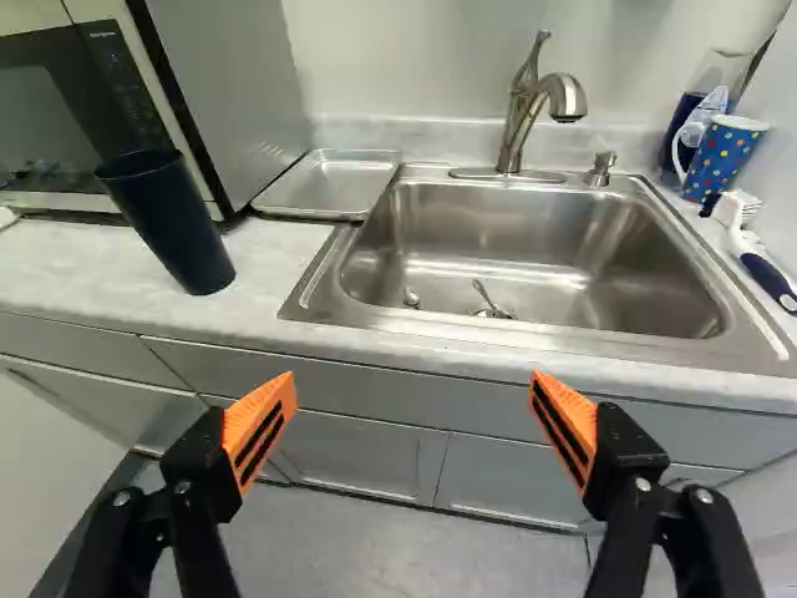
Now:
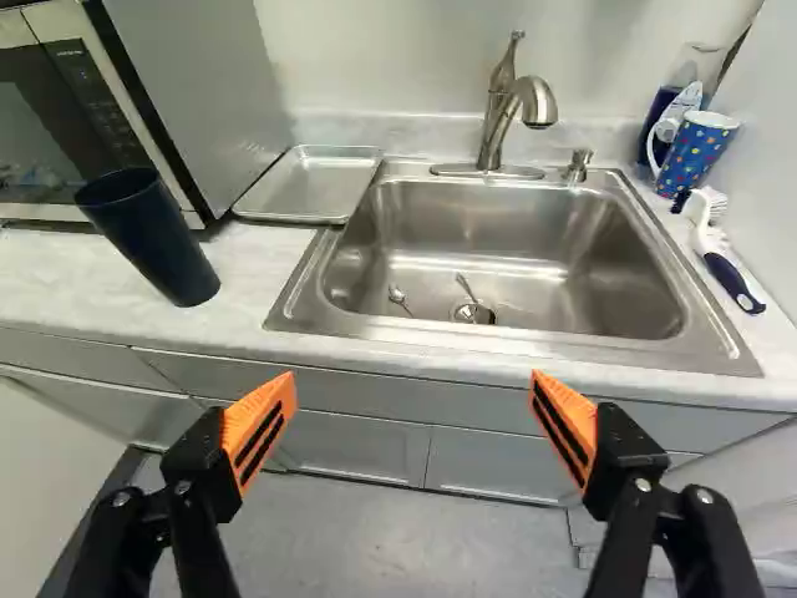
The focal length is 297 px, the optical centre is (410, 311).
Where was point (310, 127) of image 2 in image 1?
[330, 132]
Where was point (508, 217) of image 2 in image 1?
[528, 221]
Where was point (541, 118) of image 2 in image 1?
[569, 112]
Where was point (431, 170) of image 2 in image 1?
[449, 173]
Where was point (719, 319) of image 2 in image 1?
[763, 319]
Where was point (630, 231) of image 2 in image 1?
[659, 233]
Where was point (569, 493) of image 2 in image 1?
[592, 517]
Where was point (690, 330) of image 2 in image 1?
[734, 330]
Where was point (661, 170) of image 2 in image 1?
[688, 174]
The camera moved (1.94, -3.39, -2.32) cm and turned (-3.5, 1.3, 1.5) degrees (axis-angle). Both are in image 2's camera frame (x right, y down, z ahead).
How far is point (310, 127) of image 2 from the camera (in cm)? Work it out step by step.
Match in image 1: (330, 132)
Lens distortion: small
Corrected for the turn = (330, 132) rotated by (3.5, -1.3, -1.5) degrees = (314, 107)
Shift in y = 107 - 127 = -20 px
Pixels from centre = 107 - 311 = -204 px
Depth = (focal length × move down - pixels from centre × move ahead) / shift = (297 × (-3.39) - (-204) × (-2.32)) / (-20) = (-1006.83 - 473.28) / (-20) = -1480.11 / (-20) = 74.0 cm
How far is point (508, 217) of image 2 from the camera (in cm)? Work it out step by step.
Match in image 1: (528, 221)
Lens distortion: small
Corrected for the turn = (528, 221) rotated by (3.5, -1.3, -1.5) degrees = (520, 199)
Shift in y = 199 - 217 = -18 px
Pixels from centre = 199 - 311 = -112 px
Depth = (focal length × move down - pixels from centre × move ahead) / shift = (297 × (-3.39) - (-112) × (-2.32)) / (-18) = (-1006.83 - 259.84) / (-18) = -1266.67 / (-18) = 70.4 cm
